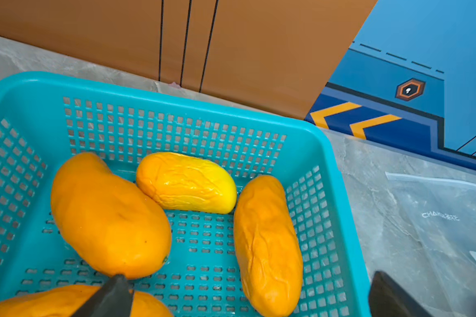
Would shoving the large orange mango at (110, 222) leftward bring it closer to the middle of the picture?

no

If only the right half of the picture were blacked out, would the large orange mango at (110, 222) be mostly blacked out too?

no

